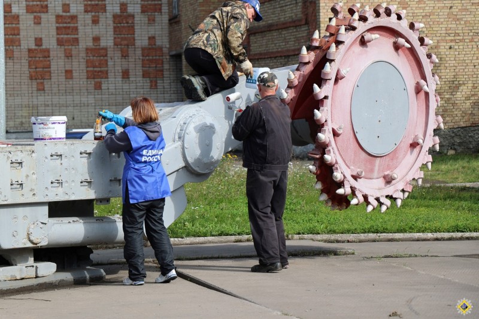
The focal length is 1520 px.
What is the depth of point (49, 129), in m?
13.30
